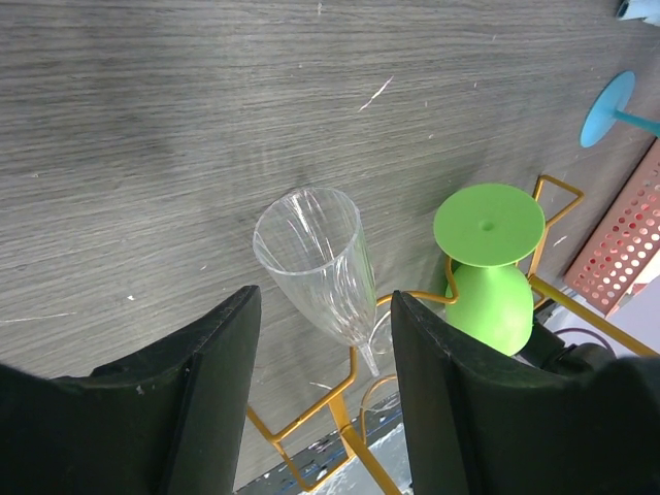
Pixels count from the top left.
> More than 50 cm between the camera and the spot at x=497, y=113?
Options: Yes | No
No
> Based on this photo, what's the distance between the spot at x=315, y=58 and the spot at x=520, y=455?
Options: 4.2 cm | 34.9 cm | 8.5 cm | 17.2 cm
17.2 cm
> Next, the distance between the spot at x=317, y=149 and the spot at x=273, y=389.
Options: 11.1 cm | 37.1 cm | 6.1 cm | 20.3 cm
20.3 cm
> Which has the larger depth value, the spot at x=105, y=162 or the spot at x=315, y=58?
Options: the spot at x=315, y=58 | the spot at x=105, y=162
the spot at x=315, y=58
> If I'm looking through this camera, how far away is the spot at x=520, y=455?
Options: 5.8 cm | 11.1 cm
5.8 cm
> Give me the depth of the spot at x=348, y=97.
Options: 31.2 cm | 13.2 cm | 20.3 cm | 8.6 cm
20.3 cm
